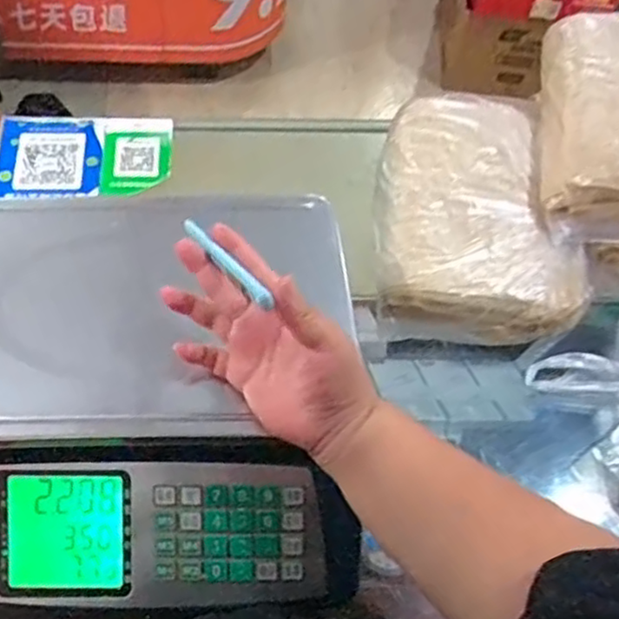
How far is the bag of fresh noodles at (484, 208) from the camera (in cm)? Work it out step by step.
Opposite edges: (479, 96), (479, 345)
Real size ≈ 25.9 cm
Size in pixels = 345 − 96 = 249 px
Focal length ≈ 680 px
Depth = focal length × real size / size in pixels = 680 × 25.9 / 249 = 70.7 cm
